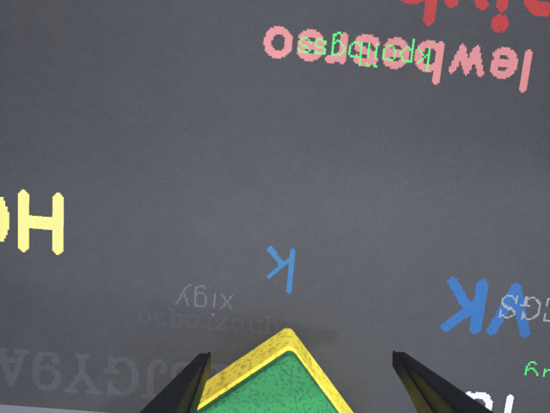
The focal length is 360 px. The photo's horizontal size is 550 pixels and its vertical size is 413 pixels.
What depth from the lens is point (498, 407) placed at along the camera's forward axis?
16.3 cm

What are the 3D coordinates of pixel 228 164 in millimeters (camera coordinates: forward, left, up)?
(149, 19, 17)

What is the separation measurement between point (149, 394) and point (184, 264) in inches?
2.47

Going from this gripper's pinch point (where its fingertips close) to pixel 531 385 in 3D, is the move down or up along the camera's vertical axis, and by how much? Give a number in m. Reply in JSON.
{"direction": "down", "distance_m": 0.021}

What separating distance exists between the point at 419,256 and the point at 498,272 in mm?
35

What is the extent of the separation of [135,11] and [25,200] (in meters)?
0.090

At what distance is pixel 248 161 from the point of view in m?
0.149

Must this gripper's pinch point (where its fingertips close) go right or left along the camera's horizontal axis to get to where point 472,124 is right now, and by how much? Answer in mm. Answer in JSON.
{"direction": "right", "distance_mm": 71}

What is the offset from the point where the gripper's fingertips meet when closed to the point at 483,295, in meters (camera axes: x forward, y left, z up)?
(0.017, -0.081, 0.021)

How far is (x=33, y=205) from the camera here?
15.1 centimetres

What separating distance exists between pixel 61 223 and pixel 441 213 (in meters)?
0.161

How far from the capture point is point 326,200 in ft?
0.496

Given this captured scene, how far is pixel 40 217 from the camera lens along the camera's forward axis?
0.151 m

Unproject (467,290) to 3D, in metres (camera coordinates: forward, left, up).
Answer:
(0.156, -0.084, -0.037)

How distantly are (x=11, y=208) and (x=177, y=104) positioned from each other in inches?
3.27

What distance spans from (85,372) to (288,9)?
178mm

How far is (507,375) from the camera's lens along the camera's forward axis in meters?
0.161

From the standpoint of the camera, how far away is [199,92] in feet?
0.477

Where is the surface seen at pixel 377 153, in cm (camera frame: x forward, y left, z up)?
(14.9, -4.3, 2.2)

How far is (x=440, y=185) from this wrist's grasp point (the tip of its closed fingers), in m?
0.091

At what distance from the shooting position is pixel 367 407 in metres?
0.163

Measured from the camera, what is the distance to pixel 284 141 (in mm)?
148
